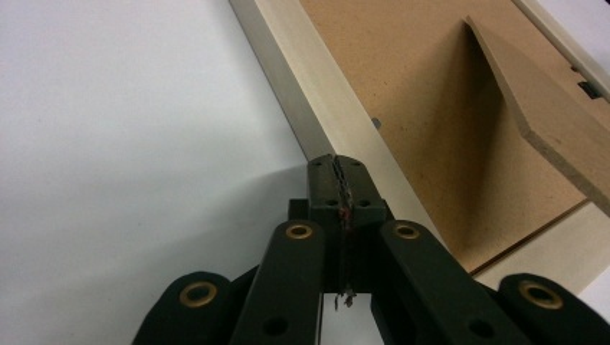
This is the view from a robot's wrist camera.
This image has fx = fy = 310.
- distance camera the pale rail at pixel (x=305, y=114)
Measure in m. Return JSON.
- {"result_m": 0.110}
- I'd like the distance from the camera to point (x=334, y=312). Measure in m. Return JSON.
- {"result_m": 0.087}
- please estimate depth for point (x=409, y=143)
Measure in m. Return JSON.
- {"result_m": 0.142}
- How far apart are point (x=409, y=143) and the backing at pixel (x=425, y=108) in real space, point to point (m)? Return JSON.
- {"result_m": 0.032}
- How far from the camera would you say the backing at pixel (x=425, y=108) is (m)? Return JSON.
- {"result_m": 0.162}
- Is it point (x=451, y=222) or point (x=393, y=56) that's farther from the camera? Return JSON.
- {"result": "point (x=393, y=56)"}
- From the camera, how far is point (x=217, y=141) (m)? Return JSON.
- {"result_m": 0.118}
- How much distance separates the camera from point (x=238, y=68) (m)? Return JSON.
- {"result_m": 0.139}
